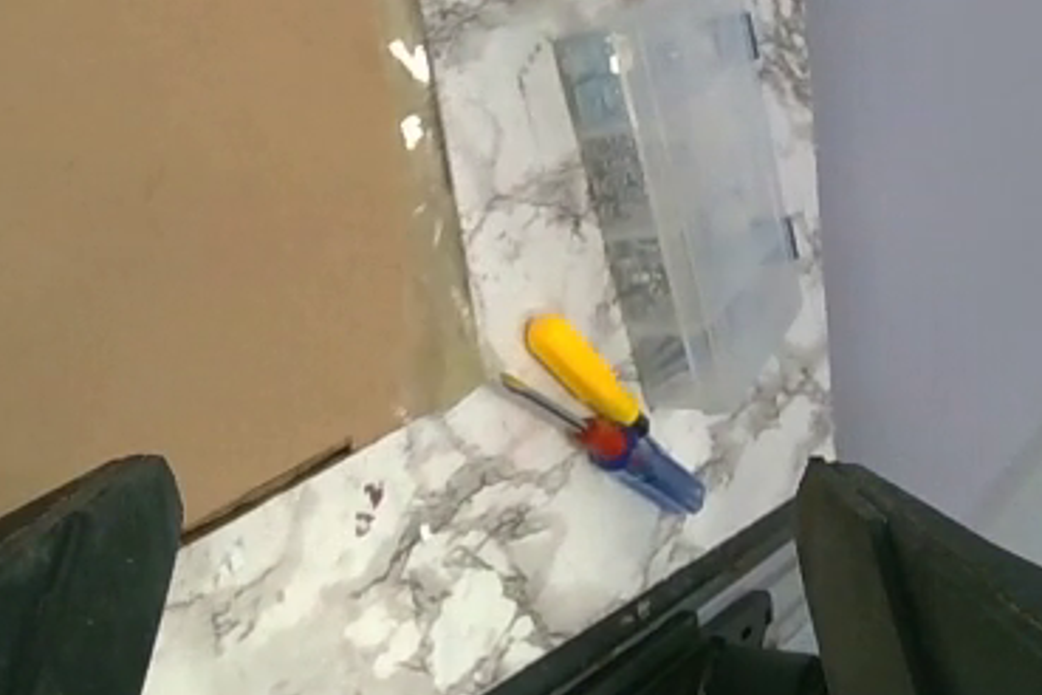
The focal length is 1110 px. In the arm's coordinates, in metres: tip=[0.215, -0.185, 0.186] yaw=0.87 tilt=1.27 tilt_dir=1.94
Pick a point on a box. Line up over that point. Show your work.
Box: pixel (12, 159)
Going straight down, the gripper lands at: (4, 483)
Offset right in the image ≈ -0.003 m
Offset up in the image ≈ 0.061 m
Image right, in the arm's axes = (cos(yaw), sin(yaw)) = (cos(0.87), sin(0.87)) = (0.645, 0.764)
Image up, in the arm's axes = (-sin(yaw), cos(yaw)) = (-0.764, 0.645)
Move = offset right · image right + offset up · image up = -0.003 · (0.645, 0.764) + 0.061 · (-0.764, 0.645) = (-0.049, 0.037) m
New position = tip + move = (0.215, -0.185) + (-0.049, 0.037) = (0.166, -0.148) m
Distance to move = √((-0.049)² + 0.037²) = 0.061 m
Lined up before moving (within 0.02 m)? 0.061 ≥ 0.02, so no
